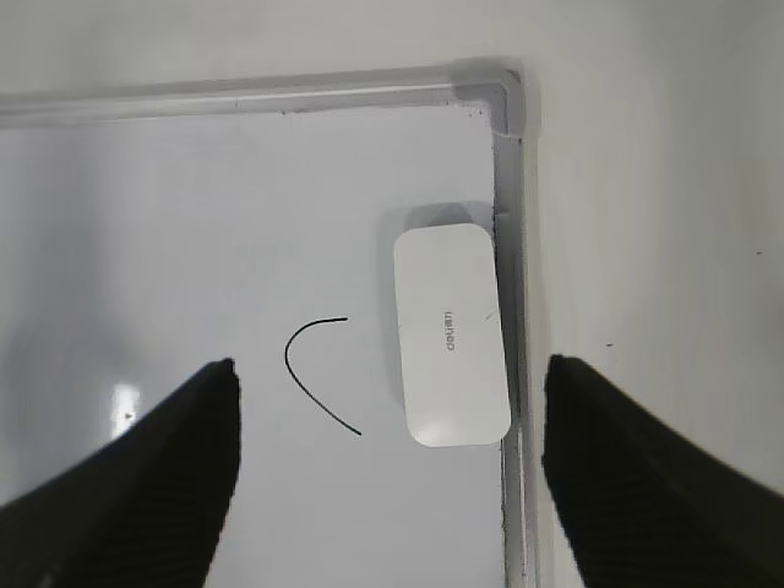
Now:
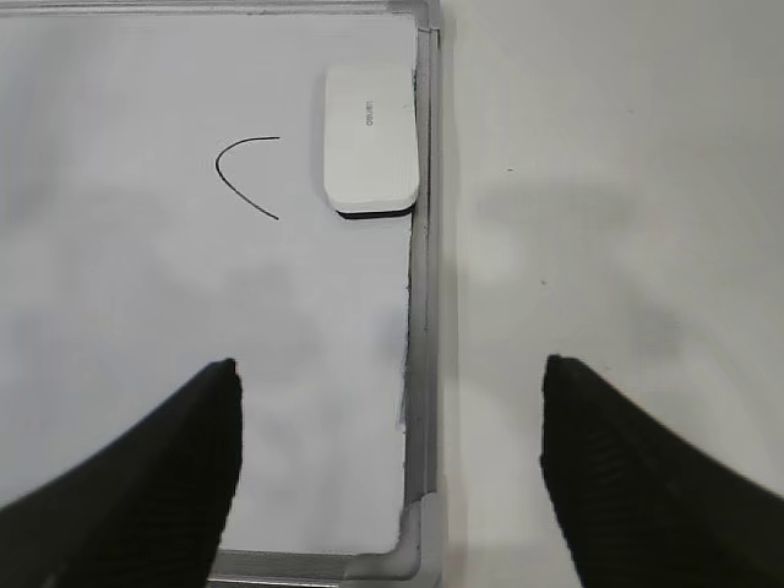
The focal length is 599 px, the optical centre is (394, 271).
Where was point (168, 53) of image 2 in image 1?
[210, 196]
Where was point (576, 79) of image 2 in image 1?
[701, 203]
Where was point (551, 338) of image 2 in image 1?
hidden
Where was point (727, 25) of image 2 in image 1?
out of view
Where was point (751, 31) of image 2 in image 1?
out of view
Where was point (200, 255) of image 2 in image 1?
[288, 482]
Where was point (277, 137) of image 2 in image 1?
[346, 319]
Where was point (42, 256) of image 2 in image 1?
hidden
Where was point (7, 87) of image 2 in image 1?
[54, 261]
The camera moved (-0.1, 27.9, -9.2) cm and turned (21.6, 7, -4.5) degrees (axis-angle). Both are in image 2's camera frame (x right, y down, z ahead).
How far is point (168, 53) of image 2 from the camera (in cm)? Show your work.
In image 1: (210, 196)
Lens distortion: small
Corrected for the turn = (210, 196) rotated by (-21.6, -7, 4.5) degrees = (119, 409)
Shift in y = 409 - 53 = 356 px
Pixels from centre = 409 - 271 = 138 px
Depth = (focal length * move down - pixels from centre * move ahead) / shift = (599 * 27.9 - 138 * (-9.2)) / 356 = (16712.1 - (-1269.6)) / 356 = 17981.7 / 356 = 50.5 cm
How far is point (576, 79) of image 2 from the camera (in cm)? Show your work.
In image 1: (701, 203)
Lens distortion: small
Corrected for the turn = (701, 203) rotated by (-21.6, -7, 4.5) degrees = (617, 452)
Shift in y = 452 - 79 = 373 px
Pixels from centre = 452 - 271 = 181 px
Depth = (focal length * move down - pixels from centre * move ahead) / shift = (599 * 27.9 - 181 * (-9.2)) / 373 = (16712.1 - (-1665.2)) / 373 = 18377.3 / 373 = 49.3 cm
